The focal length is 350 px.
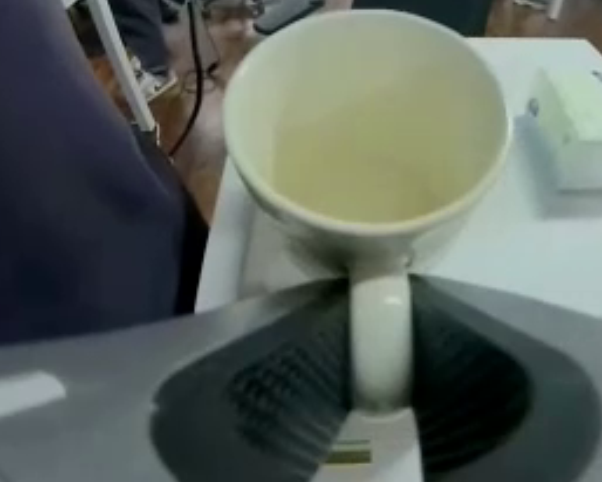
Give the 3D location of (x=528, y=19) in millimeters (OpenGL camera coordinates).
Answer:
(1594, 1474, -1793)

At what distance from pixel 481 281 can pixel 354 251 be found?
23.4 centimetres

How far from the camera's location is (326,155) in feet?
0.467

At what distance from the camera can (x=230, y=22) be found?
6.849 ft

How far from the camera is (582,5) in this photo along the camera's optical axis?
1839 mm

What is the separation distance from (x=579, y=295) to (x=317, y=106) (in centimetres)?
29.4

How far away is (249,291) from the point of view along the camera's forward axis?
1.031ft

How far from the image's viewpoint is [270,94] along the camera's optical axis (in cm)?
11.7

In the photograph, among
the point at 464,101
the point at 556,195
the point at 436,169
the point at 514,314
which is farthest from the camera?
the point at 556,195

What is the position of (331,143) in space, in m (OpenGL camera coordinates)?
(0.012, 0.038, -0.140)

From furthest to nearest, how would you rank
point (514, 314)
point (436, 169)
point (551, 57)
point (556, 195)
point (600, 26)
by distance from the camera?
point (600, 26)
point (551, 57)
point (556, 195)
point (436, 169)
point (514, 314)

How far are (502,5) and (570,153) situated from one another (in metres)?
2.640

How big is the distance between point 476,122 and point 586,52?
58.5cm

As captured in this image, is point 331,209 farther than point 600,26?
No

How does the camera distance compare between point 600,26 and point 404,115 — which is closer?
point 404,115

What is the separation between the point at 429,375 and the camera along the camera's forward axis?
0.333 ft

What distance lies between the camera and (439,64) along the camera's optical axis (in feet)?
0.353

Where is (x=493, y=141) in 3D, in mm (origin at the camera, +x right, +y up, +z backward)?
(61, 29, -99)

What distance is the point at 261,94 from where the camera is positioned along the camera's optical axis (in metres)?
0.115

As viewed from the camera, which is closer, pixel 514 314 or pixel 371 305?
pixel 514 314

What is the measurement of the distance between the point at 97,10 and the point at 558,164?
1.383m

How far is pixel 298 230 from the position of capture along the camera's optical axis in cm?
10.6

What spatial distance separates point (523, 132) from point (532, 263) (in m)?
0.176
